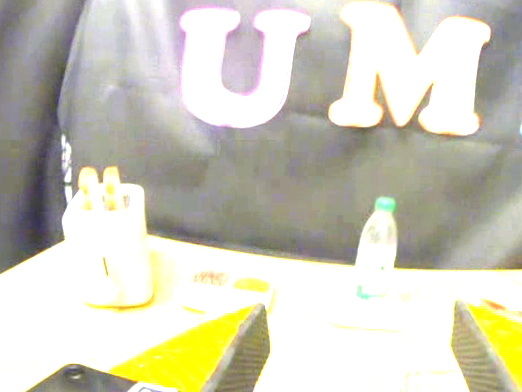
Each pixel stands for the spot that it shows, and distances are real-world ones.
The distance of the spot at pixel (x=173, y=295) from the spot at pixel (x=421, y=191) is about 57.5cm.
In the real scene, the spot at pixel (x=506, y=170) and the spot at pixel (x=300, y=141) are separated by 48.5cm, point to point.
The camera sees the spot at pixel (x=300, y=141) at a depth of 80.2cm.
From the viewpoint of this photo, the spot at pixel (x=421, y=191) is 76.5cm away.
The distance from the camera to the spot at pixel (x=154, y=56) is 82.2cm.
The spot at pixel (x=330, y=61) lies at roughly 74.2cm from the camera.
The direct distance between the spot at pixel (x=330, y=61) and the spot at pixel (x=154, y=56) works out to 42.9cm.
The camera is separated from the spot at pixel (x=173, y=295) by 62.3cm.
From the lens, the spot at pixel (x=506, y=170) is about 70.5cm away.
